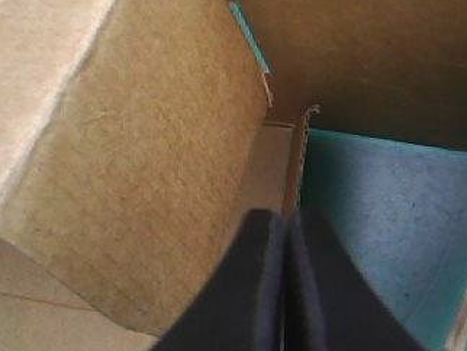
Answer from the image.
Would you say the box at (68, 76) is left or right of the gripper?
Left.
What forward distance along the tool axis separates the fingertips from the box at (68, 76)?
Approx. 0.042 m.
